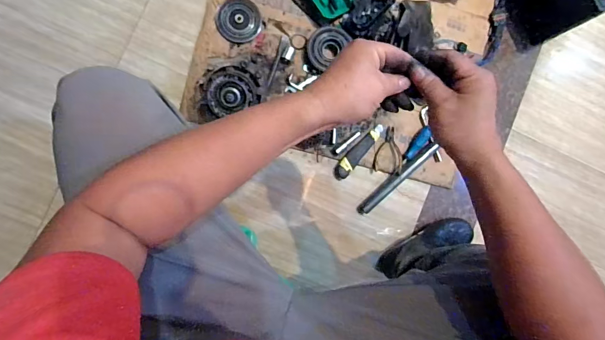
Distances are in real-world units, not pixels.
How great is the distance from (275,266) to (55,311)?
0.657m

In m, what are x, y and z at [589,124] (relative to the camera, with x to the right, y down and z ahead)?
(0.831, -0.133, 1.004)

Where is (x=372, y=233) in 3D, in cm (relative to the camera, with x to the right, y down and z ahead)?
(17.6, 15.7, 89.2)

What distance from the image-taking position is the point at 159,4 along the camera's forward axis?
33.49 inches

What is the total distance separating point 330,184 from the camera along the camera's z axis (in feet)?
2.916

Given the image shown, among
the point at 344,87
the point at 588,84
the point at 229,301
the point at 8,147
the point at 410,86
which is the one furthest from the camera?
the point at 588,84

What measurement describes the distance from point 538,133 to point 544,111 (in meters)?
0.065

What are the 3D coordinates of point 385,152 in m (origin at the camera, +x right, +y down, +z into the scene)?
(0.208, -0.044, 0.888)

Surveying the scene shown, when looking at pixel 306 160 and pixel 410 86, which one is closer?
pixel 410 86

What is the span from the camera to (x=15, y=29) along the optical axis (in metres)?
0.825

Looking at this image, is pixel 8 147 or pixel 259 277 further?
pixel 8 147

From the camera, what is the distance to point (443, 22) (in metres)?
0.919

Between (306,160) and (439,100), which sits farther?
(306,160)

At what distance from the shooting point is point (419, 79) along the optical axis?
1.226ft

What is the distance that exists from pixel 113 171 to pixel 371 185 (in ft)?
2.173

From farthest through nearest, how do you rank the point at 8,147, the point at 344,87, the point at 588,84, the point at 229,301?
1. the point at 588,84
2. the point at 8,147
3. the point at 229,301
4. the point at 344,87

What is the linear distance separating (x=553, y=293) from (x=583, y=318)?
0.031 m

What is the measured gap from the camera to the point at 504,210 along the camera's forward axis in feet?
1.175

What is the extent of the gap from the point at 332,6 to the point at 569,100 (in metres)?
0.738

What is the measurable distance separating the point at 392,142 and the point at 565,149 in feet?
1.711

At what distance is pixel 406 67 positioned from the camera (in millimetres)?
377

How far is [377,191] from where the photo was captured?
892 mm

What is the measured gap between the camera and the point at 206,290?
17.61 inches
